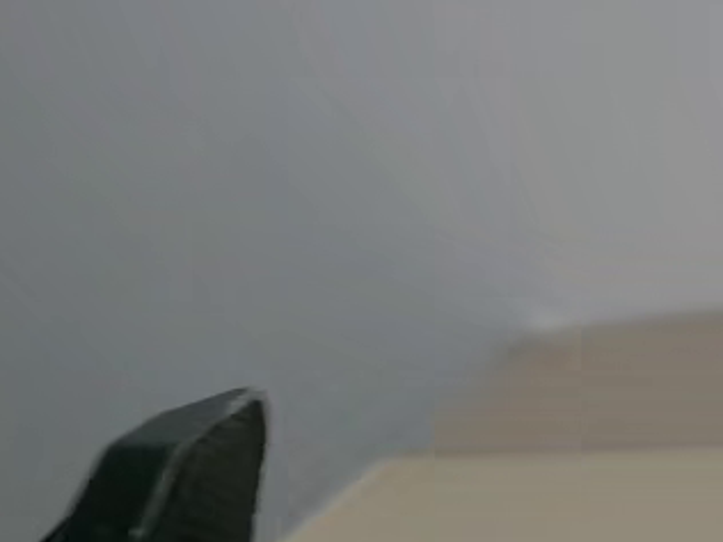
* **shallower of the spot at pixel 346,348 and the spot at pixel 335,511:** The spot at pixel 335,511
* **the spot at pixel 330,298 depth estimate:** 78.3 centimeters
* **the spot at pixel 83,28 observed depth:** 83.2 centimeters
